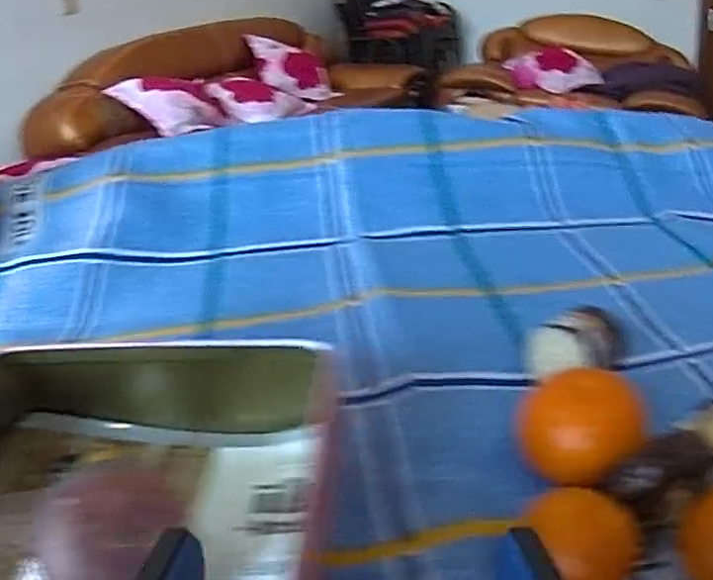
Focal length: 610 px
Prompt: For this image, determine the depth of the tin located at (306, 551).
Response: 13.5 cm

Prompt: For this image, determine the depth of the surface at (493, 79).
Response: 325.0 cm

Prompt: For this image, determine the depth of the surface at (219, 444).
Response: 22.8 cm

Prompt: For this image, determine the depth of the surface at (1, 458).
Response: 21.9 cm

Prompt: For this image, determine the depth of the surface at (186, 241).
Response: 38.8 cm

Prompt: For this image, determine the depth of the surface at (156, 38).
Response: 257.7 cm

